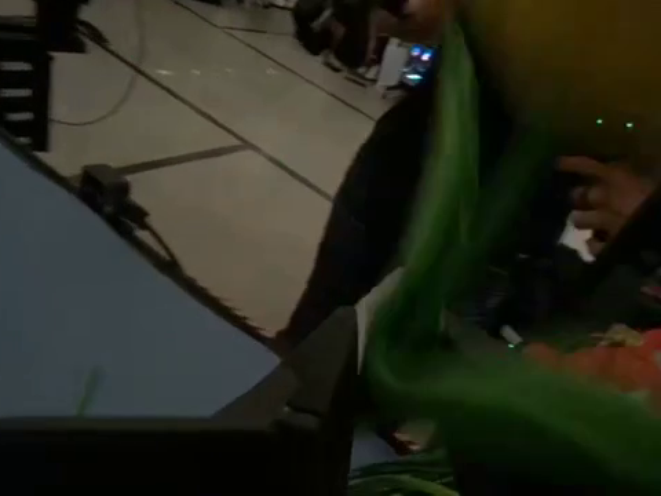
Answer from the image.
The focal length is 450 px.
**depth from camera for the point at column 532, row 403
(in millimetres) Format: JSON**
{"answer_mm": 60}

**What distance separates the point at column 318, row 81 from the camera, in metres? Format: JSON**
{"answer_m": 4.503}

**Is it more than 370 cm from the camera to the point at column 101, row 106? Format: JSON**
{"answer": false}

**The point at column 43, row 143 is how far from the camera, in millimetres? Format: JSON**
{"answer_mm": 873}

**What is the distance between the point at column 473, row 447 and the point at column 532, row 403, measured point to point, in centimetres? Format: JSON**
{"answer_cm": 2.0}

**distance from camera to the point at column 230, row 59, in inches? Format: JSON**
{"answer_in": 157.8}

